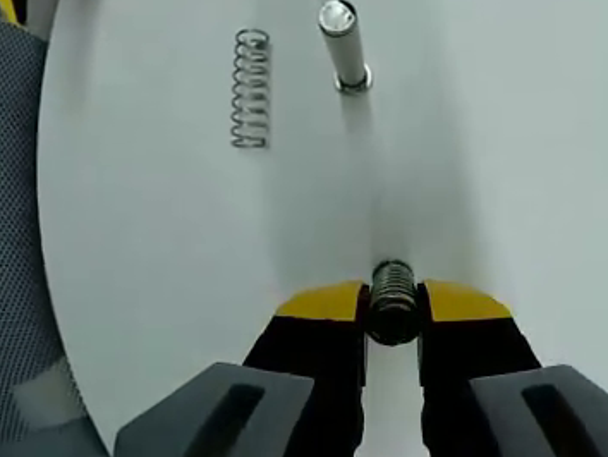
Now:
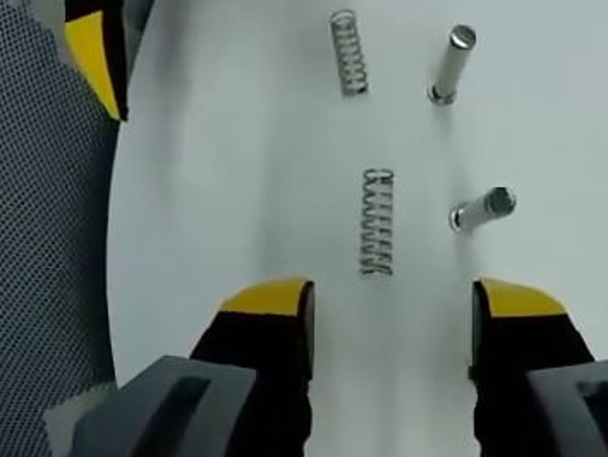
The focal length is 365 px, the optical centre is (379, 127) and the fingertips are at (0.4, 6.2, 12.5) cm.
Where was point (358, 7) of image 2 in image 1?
out of view
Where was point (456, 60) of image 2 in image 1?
out of view
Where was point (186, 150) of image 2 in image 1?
[96, 54]
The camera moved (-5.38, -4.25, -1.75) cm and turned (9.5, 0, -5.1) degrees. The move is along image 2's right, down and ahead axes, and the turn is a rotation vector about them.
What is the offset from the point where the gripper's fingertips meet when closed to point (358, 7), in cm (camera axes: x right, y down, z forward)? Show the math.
Match in image 1: out of view, so can't triangulate
Estimated depth ≈ 22.7 cm
Right of the camera ≈ -1.4 cm
Down from the camera ≈ -7.7 cm
From the fingertips = (right, down, depth) - fingertips = (-1.4, -7.7, 22.7) - (0.4, 6.2, 12.5) = (-1.8, -13.9, 10.2) cm
Is that point where the fingertips would close? no
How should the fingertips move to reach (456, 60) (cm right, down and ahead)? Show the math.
Match in image 1: out of view, so can't triangulate
Estimated depth ≈ 16.3 cm
Right of the camera = (x - centre x) · depth / focal length = (456 - 379) · 16.3 / 365 = 3.4 cm
Down from the camera = (y - centre y) · depth / focal length = (60 - 127) · 16.3 / 365 = -3.0 cm
From the fingertips = (right, down, depth) - fingertips = (3.4, -3.0, 16.3) - (0.4, 6.2, 12.5) = (3.0, -9.2, 3.8) cm
Is that point where the fingertips would close? no
